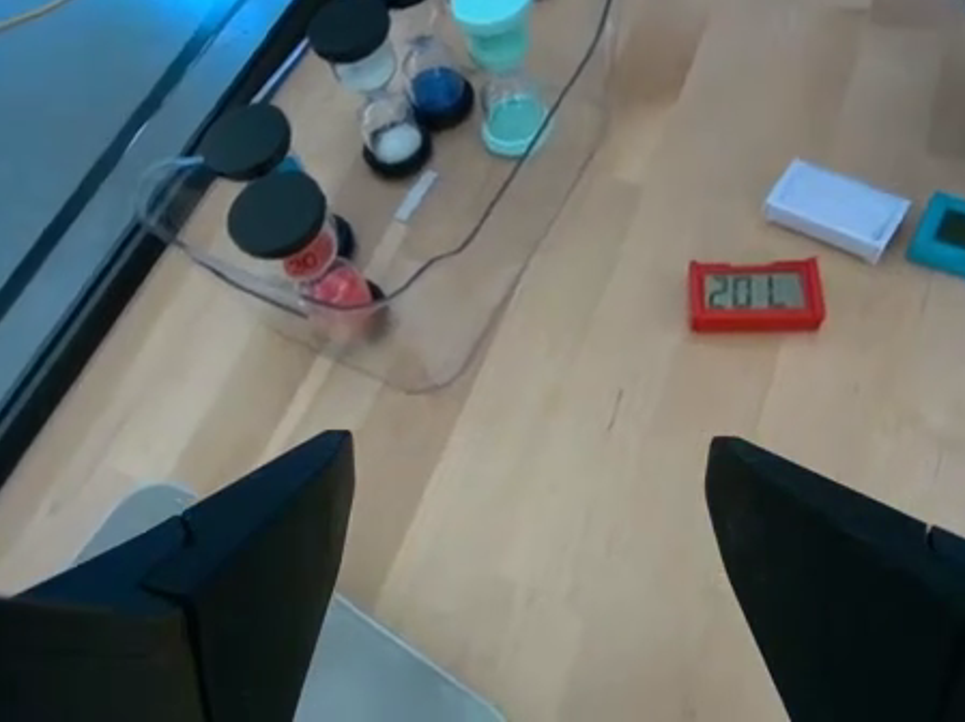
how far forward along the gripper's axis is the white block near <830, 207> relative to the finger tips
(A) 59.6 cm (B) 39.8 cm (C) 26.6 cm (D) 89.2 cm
(C) 26.6 cm
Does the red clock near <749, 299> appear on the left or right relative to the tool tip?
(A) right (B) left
(A) right
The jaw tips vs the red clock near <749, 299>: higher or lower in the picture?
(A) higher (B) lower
(B) lower
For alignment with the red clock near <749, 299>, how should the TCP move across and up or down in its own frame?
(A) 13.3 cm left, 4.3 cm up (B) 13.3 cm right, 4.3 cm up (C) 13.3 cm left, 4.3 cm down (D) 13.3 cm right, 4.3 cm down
(D) 13.3 cm right, 4.3 cm down
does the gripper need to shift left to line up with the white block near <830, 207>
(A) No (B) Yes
(A) No
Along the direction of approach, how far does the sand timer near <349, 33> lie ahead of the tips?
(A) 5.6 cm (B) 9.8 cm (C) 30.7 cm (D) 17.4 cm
(C) 30.7 cm
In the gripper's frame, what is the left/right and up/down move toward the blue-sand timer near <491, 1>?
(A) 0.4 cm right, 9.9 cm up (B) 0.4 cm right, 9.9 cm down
(A) 0.4 cm right, 9.9 cm up
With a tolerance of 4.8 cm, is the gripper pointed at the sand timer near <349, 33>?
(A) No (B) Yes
(A) No
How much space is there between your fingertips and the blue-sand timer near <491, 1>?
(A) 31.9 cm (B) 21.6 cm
(A) 31.9 cm
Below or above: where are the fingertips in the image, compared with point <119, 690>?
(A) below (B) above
(B) above
